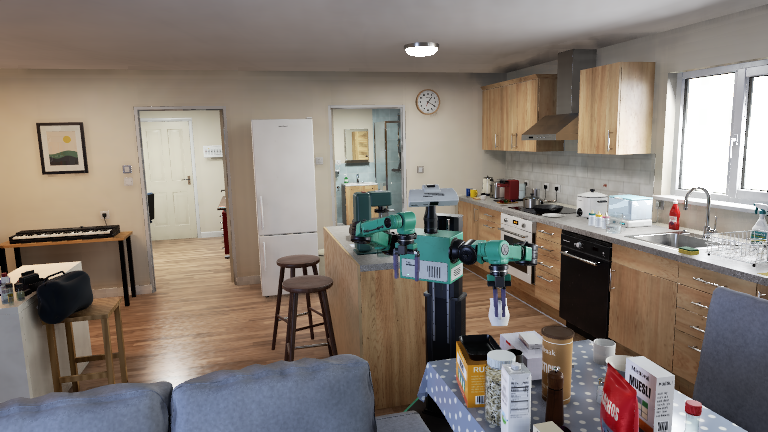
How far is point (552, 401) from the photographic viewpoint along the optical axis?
5.109 ft

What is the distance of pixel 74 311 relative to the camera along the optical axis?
308.4cm

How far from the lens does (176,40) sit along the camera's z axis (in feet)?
12.665

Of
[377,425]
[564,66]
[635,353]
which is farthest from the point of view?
[564,66]

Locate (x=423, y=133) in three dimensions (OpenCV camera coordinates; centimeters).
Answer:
(47.9, -100.0, 620.6)

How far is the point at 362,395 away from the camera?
6.178ft

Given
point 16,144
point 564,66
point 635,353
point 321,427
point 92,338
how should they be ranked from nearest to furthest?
1. point 321,427
2. point 635,353
3. point 92,338
4. point 564,66
5. point 16,144

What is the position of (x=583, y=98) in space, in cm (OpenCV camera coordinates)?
(172.7, -101.7, 443.4)

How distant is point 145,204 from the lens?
553.5 centimetres

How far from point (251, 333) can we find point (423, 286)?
6.551ft

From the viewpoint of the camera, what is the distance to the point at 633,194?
4383mm

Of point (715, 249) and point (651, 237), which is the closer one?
point (715, 249)

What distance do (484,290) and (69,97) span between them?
15.488 feet

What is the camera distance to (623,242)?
3.480m

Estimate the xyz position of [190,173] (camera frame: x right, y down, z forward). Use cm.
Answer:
(-328.6, -72.2, 869.6)

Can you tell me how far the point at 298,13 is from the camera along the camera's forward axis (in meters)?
3.127

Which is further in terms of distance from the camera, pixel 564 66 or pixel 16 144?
pixel 16 144

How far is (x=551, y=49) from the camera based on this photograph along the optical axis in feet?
15.370

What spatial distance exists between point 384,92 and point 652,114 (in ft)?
9.639

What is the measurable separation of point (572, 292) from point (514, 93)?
2422 mm

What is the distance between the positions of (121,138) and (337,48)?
2.637 m

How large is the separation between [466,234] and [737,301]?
408.8 centimetres

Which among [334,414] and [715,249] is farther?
[715,249]
